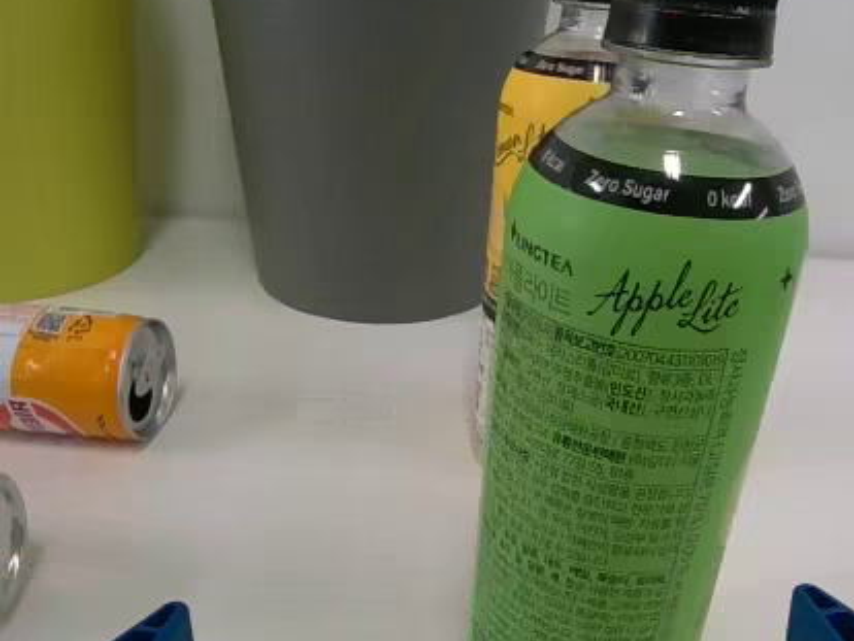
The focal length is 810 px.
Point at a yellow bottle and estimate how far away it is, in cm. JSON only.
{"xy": [533, 112], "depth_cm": 26.9}
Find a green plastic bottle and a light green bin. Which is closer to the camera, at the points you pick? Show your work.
Green plastic bottle: pixel (632, 444), depth: about 16.3 cm
Light green bin: pixel (64, 62), depth: about 42.0 cm
Compare the depths: 16.3 < 42.0
Closer to the camera: green plastic bottle
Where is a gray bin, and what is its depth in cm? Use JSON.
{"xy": [370, 83], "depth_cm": 39.4}
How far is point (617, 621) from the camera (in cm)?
18.6
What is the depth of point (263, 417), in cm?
37.0
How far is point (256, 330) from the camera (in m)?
0.446
